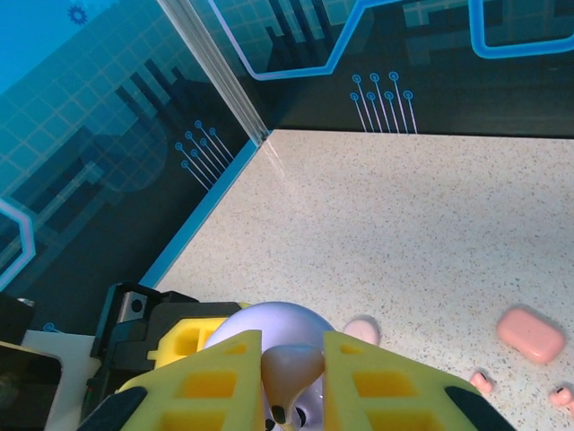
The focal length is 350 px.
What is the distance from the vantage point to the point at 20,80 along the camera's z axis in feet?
1.861

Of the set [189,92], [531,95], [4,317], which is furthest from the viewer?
[189,92]

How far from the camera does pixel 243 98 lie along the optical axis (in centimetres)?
87.5

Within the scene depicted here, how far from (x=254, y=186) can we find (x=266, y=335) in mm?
711

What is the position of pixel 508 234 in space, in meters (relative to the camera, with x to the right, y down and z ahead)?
(0.301, 0.021, 0.477)

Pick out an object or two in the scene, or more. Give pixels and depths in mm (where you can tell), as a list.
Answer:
- small pink bud (482, 383)
- table (386, 206): 599 mm
- pink case (531, 334): 378 mm

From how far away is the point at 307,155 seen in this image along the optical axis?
78.2 cm

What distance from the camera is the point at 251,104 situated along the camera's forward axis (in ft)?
2.925

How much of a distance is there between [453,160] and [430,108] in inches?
4.02

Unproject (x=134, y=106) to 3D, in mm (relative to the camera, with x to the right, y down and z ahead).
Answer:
(-313, -229, 709)

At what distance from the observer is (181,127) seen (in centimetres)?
79.9

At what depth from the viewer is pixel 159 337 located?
135 mm

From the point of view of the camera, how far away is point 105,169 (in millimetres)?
692

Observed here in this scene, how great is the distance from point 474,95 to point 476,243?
242 millimetres

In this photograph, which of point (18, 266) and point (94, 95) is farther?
point (94, 95)

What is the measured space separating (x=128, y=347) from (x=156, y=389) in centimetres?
8.8

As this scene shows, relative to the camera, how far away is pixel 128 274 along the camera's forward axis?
2.521 ft

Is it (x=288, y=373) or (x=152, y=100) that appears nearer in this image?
(x=288, y=373)
